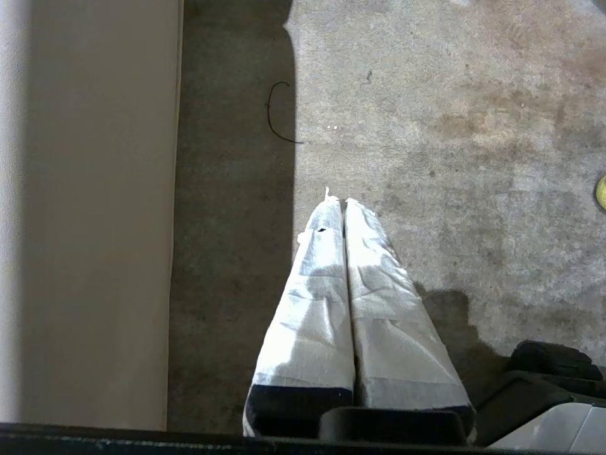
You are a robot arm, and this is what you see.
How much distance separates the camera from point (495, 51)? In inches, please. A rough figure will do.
~24 inches
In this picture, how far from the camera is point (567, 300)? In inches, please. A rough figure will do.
~24 inches
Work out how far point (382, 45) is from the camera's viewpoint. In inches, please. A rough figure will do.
~24 inches
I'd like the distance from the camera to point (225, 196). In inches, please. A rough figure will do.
~24 inches
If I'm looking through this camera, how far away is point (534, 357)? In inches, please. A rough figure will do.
~23 inches
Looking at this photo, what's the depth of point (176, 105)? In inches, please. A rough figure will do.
~17 inches
